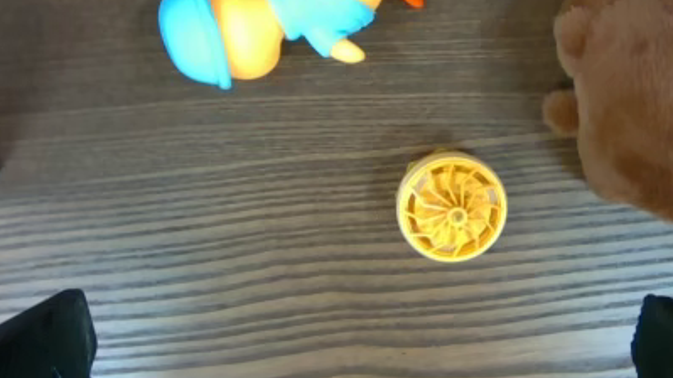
(1) Gripper needs to face the blue-and-orange duck toy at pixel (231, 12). What's the shift across and up/down (centimeters)? Answer in a sentence.
Solution: Shift 5.7 cm to the left and 1.7 cm up.
(2) The yellow disc sits on which side of the fingers, left or right? Answer in a sentence.
Solution: I'm going with right.
(3) how far in front of the tool tip is the yellow disc, along the approach
Give it in centimeters. Tell me briefly.
Solution: Roughly 14.2 cm.
(4) How far in the gripper's pointing direction does the blue-and-orange duck toy lie beyond the fingertips (centimeters)? Tell me briefly.
Solution: 15.1 cm or so.
